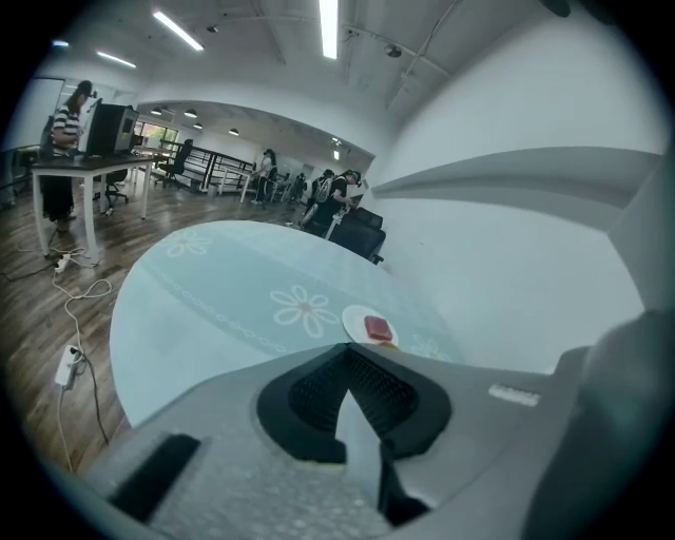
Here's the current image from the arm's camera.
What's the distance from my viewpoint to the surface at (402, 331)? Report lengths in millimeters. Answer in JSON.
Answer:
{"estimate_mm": 437}
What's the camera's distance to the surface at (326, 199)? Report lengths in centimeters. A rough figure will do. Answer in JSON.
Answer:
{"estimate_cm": 231}
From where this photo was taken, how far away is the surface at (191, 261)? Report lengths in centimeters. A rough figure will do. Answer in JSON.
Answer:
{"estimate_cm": 28}
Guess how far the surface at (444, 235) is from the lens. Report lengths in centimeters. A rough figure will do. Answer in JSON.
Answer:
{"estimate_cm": 84}
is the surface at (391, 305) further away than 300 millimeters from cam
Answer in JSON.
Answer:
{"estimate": true}
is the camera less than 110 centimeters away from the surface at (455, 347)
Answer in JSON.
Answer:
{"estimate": true}
